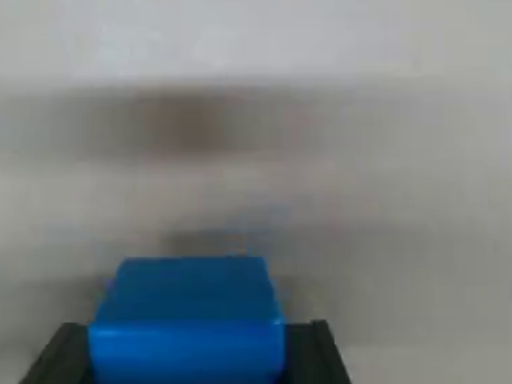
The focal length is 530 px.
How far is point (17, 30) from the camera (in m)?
0.201
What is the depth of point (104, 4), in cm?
20.1
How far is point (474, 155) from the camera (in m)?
0.221
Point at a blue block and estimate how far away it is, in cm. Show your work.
Location: (187, 332)
Edges: (97, 378), (278, 374)
Span in pixels = sqrt((278 - 97)^2 + (378 - 374)^2) = 181 px
True span: about 4.2 cm
Distance = focal length * true span / span in pixels = 530 * 4.2 / 181 = 12.3 cm
